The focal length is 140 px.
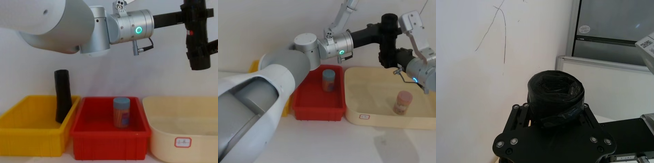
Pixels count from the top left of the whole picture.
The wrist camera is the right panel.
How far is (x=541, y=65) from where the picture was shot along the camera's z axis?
0.608 m

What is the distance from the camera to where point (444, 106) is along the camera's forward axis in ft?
0.653

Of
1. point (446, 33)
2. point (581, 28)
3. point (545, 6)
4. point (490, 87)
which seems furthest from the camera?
point (581, 28)

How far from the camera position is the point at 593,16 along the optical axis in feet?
3.400

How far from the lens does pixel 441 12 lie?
0.509ft

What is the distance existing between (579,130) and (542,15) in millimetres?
426

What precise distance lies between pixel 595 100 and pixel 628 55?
50.6cm

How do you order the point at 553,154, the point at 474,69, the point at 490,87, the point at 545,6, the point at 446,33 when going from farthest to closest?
the point at 545,6 > the point at 490,87 > the point at 474,69 > the point at 446,33 > the point at 553,154

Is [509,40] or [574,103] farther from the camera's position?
[509,40]

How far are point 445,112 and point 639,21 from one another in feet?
4.059

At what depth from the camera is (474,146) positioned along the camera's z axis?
11.15 inches

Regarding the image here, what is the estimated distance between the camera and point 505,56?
1.022 feet

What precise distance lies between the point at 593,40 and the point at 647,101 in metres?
0.580

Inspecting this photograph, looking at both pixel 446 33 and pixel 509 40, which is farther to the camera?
pixel 509 40

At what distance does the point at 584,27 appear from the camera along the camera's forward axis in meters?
1.076

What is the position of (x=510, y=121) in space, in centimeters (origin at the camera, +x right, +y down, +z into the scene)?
(-3.7, 4.3, 14.5)

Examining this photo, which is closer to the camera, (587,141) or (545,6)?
(587,141)

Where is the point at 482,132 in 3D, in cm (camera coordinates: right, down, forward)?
(-13.9, 11.4, 30.2)

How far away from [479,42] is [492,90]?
11.5cm

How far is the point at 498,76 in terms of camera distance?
307 mm

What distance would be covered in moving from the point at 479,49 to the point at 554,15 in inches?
17.48

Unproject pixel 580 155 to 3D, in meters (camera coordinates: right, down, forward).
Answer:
(0.028, 0.057, 0.104)

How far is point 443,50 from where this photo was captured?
0.563 feet
